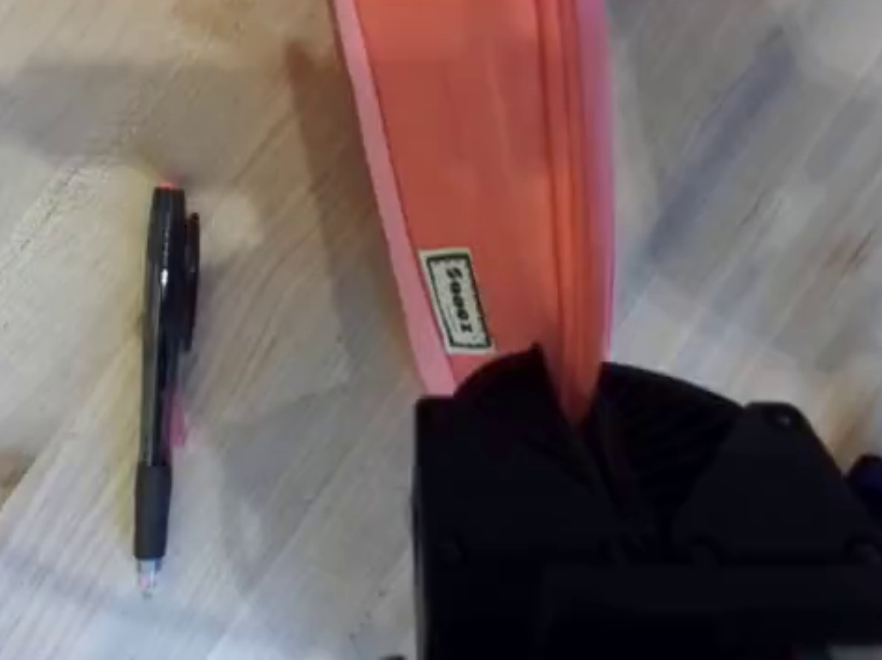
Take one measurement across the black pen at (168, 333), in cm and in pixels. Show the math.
Actual size ≈ 14.0 cm
Endpoints: (156, 583), (176, 186)
Apparent size = √((176 − 156)² + (583 − 186)²) = 398 px
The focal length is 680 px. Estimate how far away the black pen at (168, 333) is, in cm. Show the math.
Distance from the camera = focal length × actual size ÷ apparent size = 680 × 14.0 ÷ 398 = 23.9 cm
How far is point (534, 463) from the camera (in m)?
0.122
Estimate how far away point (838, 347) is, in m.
0.327
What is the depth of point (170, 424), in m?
0.234
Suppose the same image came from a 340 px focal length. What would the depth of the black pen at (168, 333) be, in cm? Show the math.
Distance from the camera = focal length × actual size ÷ apparent size = 340 × 14.0 ÷ 398 = 12.0 cm
